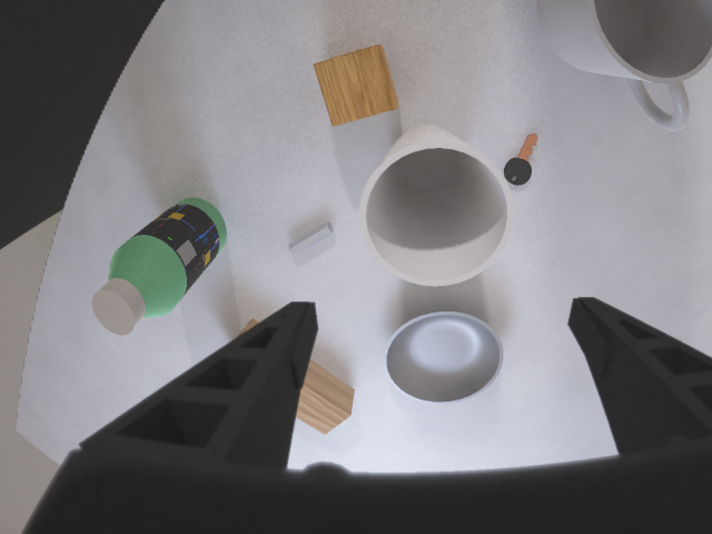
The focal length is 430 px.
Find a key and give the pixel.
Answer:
(521, 162)

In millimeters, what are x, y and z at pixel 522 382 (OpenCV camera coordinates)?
(147, 103, 358)

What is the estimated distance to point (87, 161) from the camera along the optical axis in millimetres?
305

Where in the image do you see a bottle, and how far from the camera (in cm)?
(159, 265), 23.7 cm

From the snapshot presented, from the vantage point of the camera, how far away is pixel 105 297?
0.699 ft

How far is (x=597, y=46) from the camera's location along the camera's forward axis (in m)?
0.166

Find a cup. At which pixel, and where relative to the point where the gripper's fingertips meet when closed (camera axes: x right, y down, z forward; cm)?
(435, 209), offset (2.7, -4.5, 15.8)

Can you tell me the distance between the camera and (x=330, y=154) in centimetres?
28.5

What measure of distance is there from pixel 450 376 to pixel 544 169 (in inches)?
7.37

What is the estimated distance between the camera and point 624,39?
21.8 centimetres

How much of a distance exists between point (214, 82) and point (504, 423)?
15.11 inches

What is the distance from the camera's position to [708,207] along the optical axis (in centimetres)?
26.3

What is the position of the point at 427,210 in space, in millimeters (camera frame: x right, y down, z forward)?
(43, -34, 256)

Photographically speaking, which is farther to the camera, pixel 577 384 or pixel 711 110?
pixel 577 384

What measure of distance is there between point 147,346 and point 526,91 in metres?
0.391

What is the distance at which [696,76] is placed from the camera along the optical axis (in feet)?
0.724

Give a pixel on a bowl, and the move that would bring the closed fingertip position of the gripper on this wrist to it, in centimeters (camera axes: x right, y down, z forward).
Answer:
(443, 357), offset (5.0, 6.4, 25.0)

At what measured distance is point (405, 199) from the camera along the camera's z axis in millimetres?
260

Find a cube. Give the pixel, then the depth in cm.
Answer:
(356,85), 22.6 cm

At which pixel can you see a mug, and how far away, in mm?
[640, 40], 216 mm

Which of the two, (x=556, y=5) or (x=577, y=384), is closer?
(x=556, y=5)

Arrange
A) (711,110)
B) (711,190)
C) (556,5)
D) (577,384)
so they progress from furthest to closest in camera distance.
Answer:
(577,384)
(711,190)
(711,110)
(556,5)

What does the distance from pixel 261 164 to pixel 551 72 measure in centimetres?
20.4
